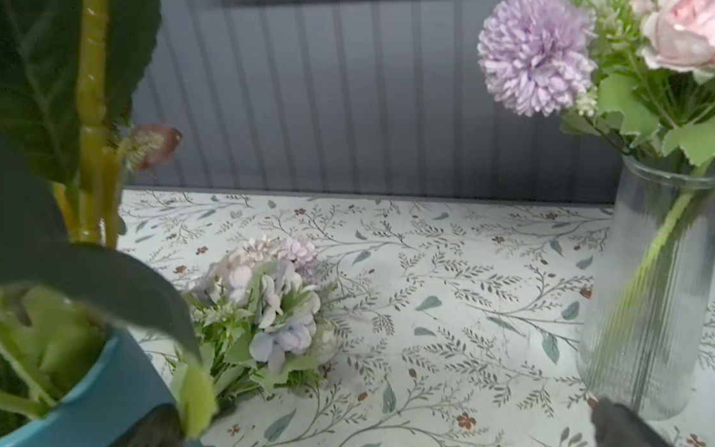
What's the z-distance of pixel (93, 92) from the camera?
14 cm
How much further away from here is pixel (393, 279) than pixel (638, 126)?
31 cm
Which is farther away in this picture, pixel (176, 186) or pixel (609, 275)?
Pixel (176, 186)
